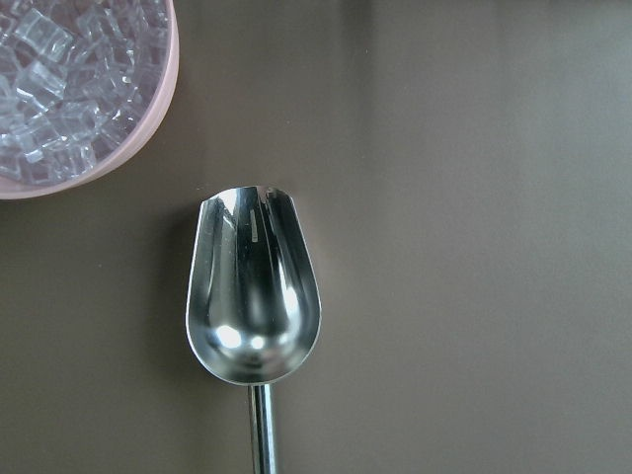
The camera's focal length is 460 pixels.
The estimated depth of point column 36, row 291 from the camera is 37 cm.
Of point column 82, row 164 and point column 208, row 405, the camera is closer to point column 82, row 164.
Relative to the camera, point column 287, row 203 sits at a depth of 34 cm.
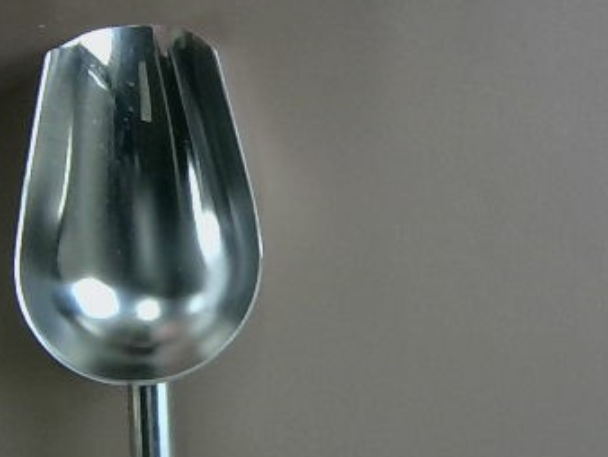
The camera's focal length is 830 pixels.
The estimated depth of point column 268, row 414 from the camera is 39 cm.
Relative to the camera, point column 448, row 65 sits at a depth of 37 cm.
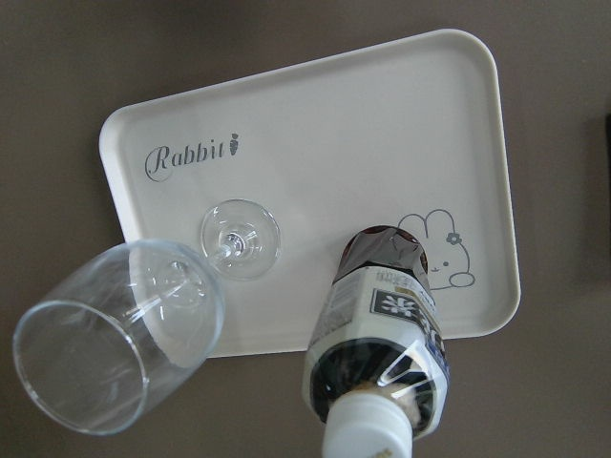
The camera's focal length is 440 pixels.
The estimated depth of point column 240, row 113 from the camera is 35 cm.
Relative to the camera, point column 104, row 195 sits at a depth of 39 cm.
